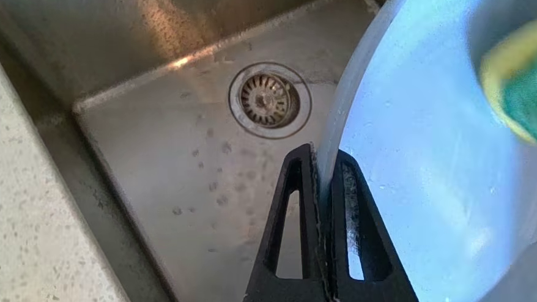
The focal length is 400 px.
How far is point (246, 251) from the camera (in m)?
0.483
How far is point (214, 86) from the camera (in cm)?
52.9
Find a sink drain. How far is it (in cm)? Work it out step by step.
Pixel: (268, 91)
Edges: (229, 100), (310, 100)
Size in the image = 310 - 229 = 81 px
Actual size ~ 11.2 cm
Distance from the camera = focal length * actual size / size in the image = 400 * 11.2 / 81 = 55.3 cm
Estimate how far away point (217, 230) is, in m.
0.481
